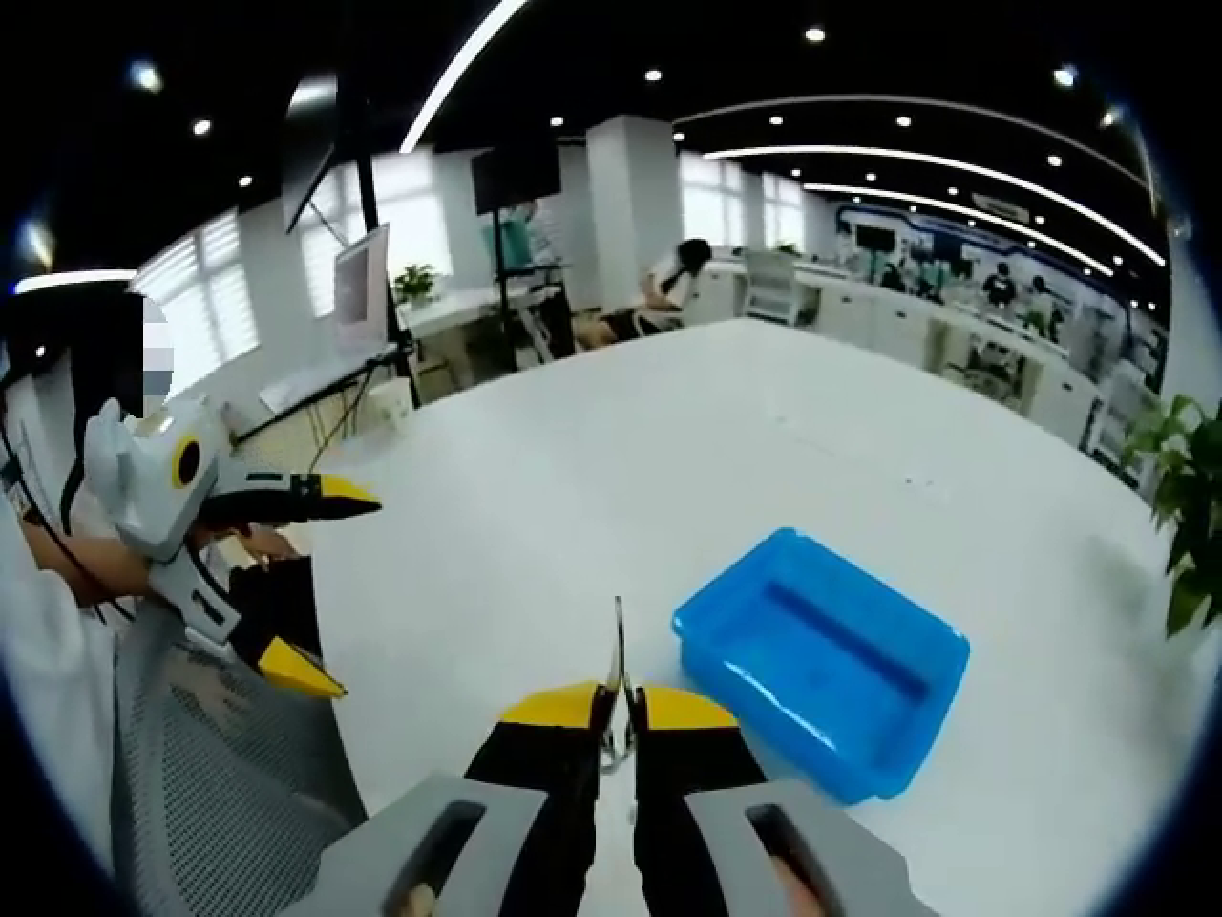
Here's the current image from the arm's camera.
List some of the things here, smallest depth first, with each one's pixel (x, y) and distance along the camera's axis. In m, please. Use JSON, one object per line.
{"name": "blue plastic tray", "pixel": [854, 682], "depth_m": 0.213}
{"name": "white desk", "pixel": [281, 396], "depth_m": 0.551}
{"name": "black monitor", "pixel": [522, 172], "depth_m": 1.372}
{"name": "white desk", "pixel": [451, 310], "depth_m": 1.948}
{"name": "green leafy plant", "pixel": [415, 283], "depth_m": 2.468}
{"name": "white office chair", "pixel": [774, 293], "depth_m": 2.550}
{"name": "black monitor", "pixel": [867, 237], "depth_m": 3.756}

